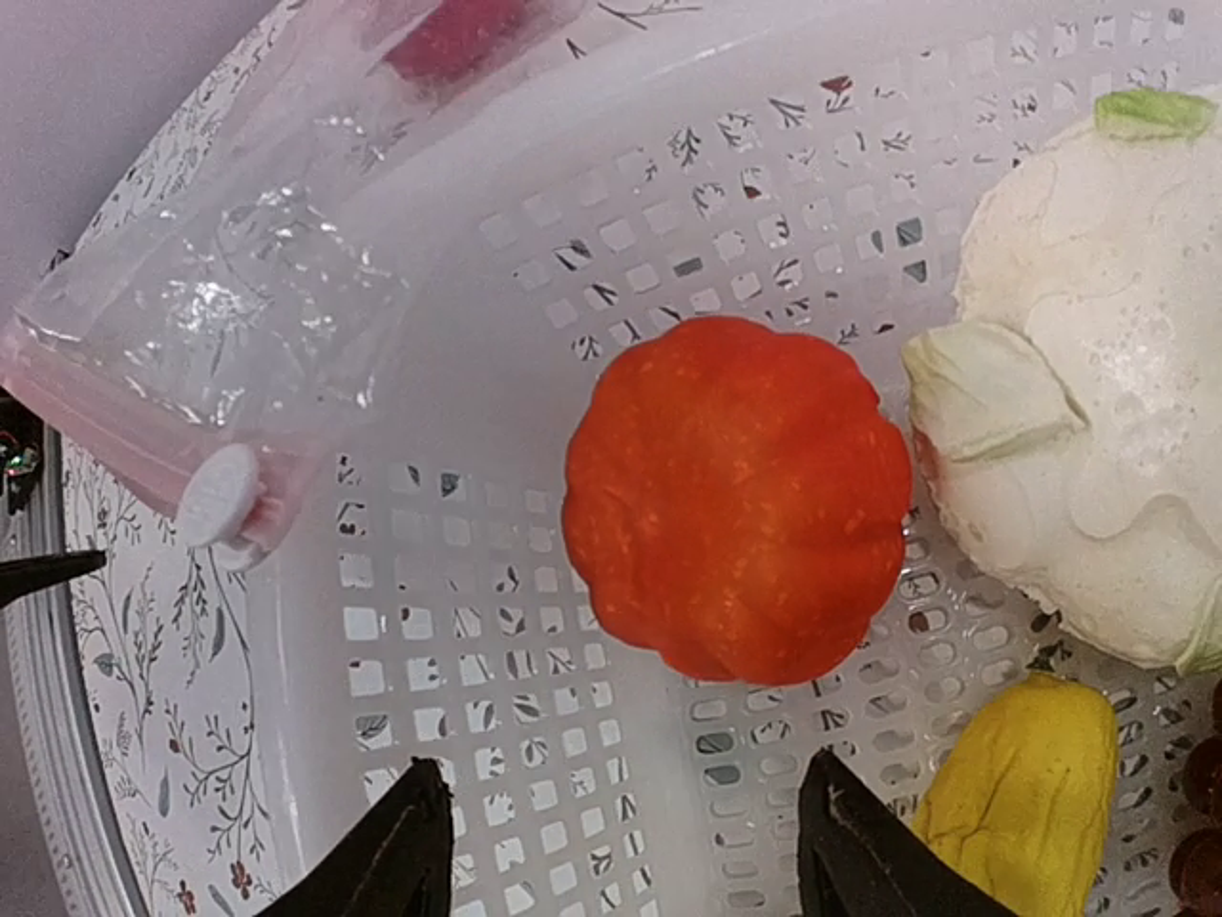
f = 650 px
### How wide is the pepper at pixel (x=739, y=472) where the fingers would close on it?
Options: 68 mm | 33 mm
68 mm

### What's the z-distance of the white lattice basket at pixel (x=680, y=144) from the camera?
Options: 113 mm | 52 mm | 521 mm | 242 mm
113 mm

### Quick one: depth of the pepper at pixel (x=739, y=472)?
Options: 71 mm | 111 mm
111 mm

### Please estimate how far the white lattice basket at pixel (x=680, y=144) lies from the pepper at pixel (x=739, y=472).
Options: 37 mm | 62 mm | 21 mm | 13 mm
62 mm

